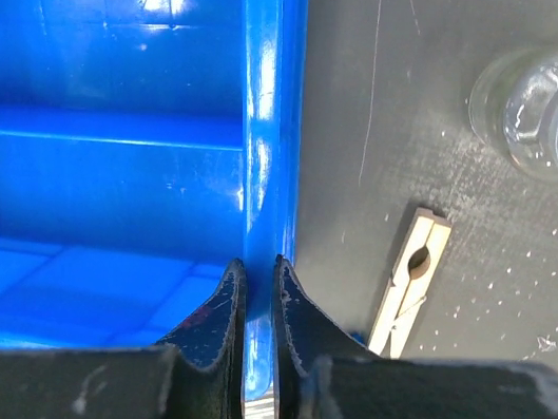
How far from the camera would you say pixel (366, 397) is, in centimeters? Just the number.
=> 3.2
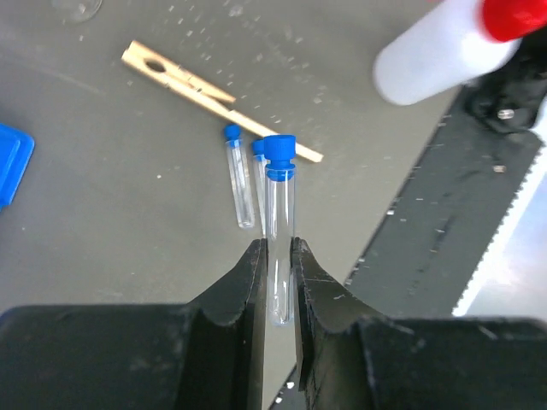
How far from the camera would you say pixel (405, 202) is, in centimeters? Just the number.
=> 32.2
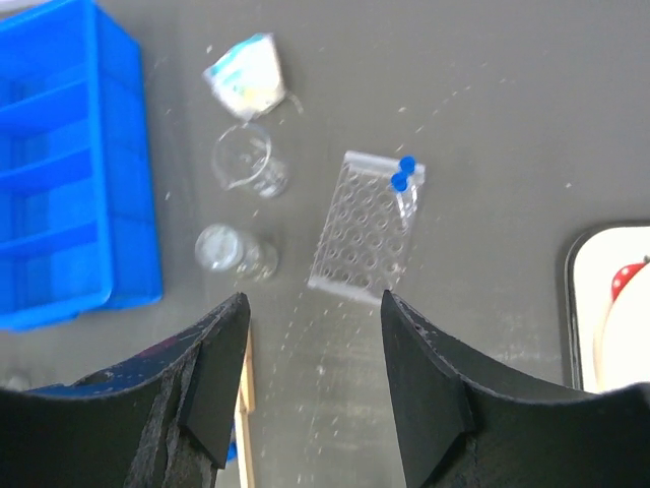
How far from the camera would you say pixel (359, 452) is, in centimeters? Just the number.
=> 36.2
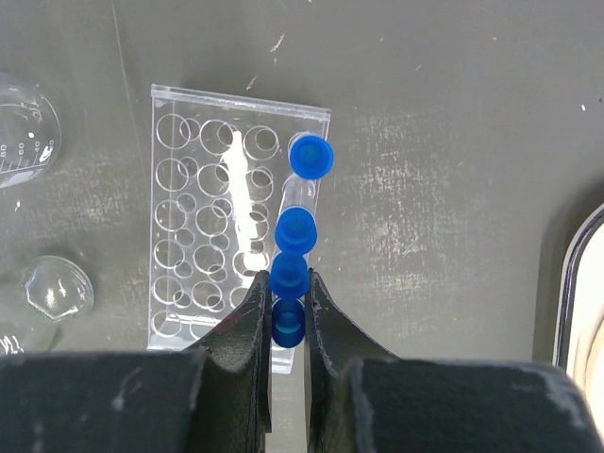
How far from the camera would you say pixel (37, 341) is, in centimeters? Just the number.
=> 17.7
